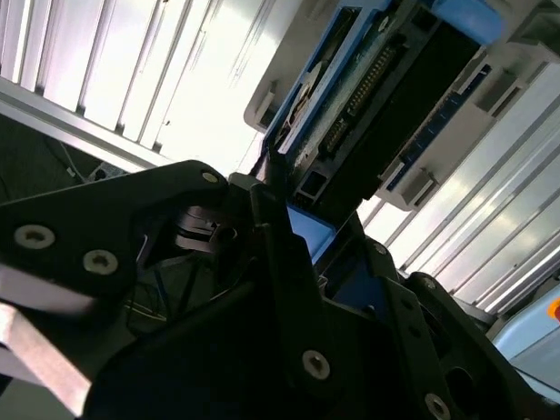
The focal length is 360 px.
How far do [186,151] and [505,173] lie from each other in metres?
0.335

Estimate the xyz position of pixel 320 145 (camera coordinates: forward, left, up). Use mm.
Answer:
(125, -14, 22)

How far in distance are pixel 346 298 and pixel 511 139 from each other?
334 mm

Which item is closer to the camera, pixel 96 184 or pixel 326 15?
pixel 96 184

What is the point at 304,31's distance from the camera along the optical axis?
1.006 feet

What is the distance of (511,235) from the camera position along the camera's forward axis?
0.420 m

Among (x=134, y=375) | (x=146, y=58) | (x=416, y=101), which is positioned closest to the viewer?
(x=134, y=375)

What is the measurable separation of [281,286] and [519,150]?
38.2 cm

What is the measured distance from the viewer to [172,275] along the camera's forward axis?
1446mm

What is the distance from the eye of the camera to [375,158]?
0.120 metres

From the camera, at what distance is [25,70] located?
336mm

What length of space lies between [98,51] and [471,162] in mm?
379

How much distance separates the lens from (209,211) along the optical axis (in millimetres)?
108

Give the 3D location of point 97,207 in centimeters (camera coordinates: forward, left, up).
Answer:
(8.1, 4.1, 0.0)

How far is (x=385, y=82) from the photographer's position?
0.362 feet

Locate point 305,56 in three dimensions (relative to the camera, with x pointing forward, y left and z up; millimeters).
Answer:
(316, -22, 135)

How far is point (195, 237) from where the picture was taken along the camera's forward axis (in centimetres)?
11.0

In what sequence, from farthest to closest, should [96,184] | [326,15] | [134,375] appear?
[326,15] > [96,184] > [134,375]

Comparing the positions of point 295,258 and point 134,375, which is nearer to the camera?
point 134,375

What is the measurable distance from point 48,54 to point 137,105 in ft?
0.288

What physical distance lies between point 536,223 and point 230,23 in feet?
1.288

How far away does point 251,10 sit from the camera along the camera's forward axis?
12.07 inches

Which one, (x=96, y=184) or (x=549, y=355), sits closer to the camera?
(x=96, y=184)
